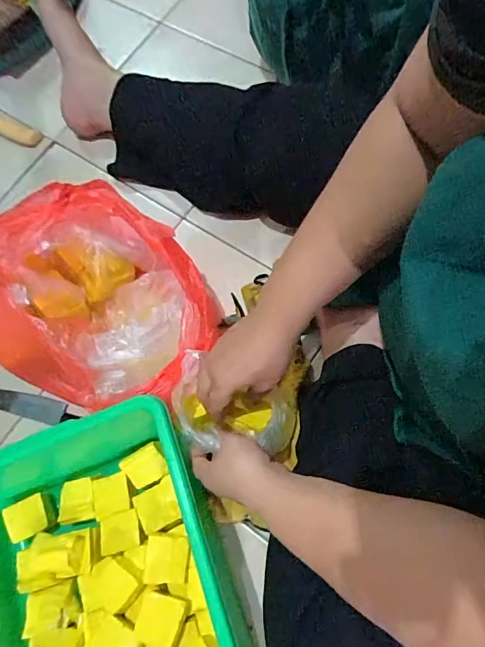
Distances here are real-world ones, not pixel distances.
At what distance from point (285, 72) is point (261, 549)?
62.2 centimetres

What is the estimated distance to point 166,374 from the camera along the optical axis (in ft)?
1.55

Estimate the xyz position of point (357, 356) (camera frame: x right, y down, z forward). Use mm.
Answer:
(138, 41, 463)

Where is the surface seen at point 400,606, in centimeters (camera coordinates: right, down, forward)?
(10.1, 18.1, 22.8)

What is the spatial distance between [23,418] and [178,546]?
0.31m

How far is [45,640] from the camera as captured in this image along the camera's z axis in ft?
1.51

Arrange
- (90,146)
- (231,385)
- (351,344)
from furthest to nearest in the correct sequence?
1. (90,146)
2. (351,344)
3. (231,385)

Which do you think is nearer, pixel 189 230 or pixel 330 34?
pixel 330 34

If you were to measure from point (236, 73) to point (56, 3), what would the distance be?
0.28m

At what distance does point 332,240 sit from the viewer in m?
0.37

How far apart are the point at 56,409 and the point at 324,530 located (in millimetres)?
445

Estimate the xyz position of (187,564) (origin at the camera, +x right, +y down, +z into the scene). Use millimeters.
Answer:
(-61, 279, 448)

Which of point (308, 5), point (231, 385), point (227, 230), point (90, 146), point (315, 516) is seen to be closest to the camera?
point (315, 516)

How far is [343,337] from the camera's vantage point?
0.48 meters

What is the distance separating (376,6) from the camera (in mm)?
494

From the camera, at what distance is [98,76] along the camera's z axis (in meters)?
0.70

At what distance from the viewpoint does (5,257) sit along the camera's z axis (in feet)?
1.59

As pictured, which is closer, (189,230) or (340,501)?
(340,501)

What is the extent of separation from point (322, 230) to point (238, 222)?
0.30m

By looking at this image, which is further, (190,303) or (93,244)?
(93,244)

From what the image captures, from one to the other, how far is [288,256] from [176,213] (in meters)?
0.35

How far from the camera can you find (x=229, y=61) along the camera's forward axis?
0.79m

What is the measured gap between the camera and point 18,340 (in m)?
0.55
